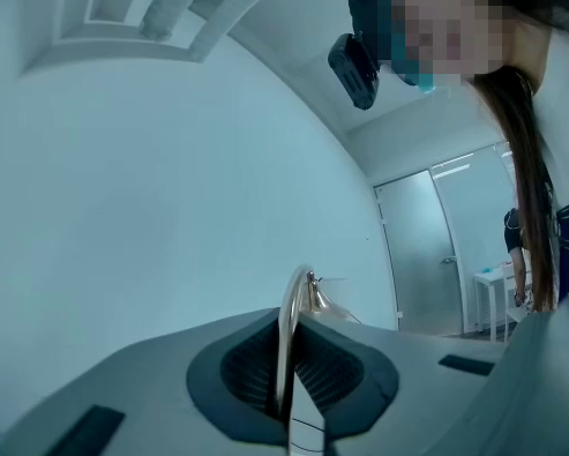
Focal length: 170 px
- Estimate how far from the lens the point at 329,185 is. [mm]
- Roughly 1191 millimeters.
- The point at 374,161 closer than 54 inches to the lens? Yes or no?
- No.
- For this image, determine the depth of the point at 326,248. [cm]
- Roughly 94.3 centimeters.
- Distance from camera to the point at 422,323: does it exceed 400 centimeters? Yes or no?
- No.
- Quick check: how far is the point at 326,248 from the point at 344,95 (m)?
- Roughly 2.289 meters.
